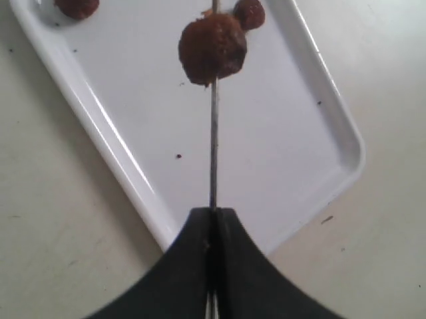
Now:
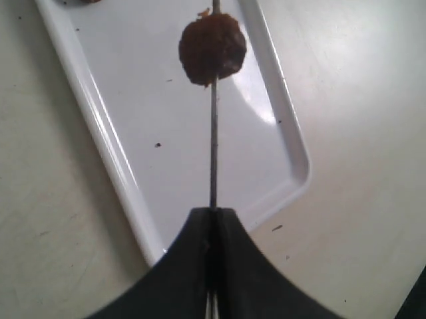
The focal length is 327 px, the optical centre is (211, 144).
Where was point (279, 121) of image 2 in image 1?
[319, 103]
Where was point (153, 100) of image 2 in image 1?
[165, 108]
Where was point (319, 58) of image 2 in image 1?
[364, 15]
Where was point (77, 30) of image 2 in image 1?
[74, 51]
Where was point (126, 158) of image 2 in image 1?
[144, 175]
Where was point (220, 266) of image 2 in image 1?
on the gripper
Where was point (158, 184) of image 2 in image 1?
[183, 196]
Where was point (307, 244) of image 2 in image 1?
[367, 235]
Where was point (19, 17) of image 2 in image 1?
[11, 50]
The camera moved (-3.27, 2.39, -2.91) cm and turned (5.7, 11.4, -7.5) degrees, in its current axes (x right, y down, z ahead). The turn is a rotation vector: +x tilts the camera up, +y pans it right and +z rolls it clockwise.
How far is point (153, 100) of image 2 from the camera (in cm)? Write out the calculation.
Match in image 1: (165, 108)
Lens distortion: small
Corrected for the turn = (165, 108) rotated by (-5.7, -11.4, 7.5) degrees = (100, 129)
Shift in x = 100 - 153 = -53 px
Pixels from centre = 100 - 211 = -111 px
Depth = (focal length × move right - pixels from centre × move ahead) / shift = (327 × (-3.27) - (-111) × (-2.91)) / (-53) = (-1069.29 - 323.01) / (-53) = -1392.3 / (-53) = 26.3 cm
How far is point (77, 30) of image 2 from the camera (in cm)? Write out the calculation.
Match in image 1: (74, 51)
Lens distortion: small
Corrected for the turn = (74, 51) rotated by (-5.7, -11.4, 7.5) degrees = (8, 55)
Shift in x = 8 - 77 = -69 px
Pixels from centre = 8 - 211 = -203 px
Depth = (focal length × move right - pixels from centre × move ahead) / shift = (327 × (-3.27) - (-203) × (-2.91)) / (-69) = (-1069.29 - 590.73) / (-69) = -1660.02 / (-69) = 24.1 cm
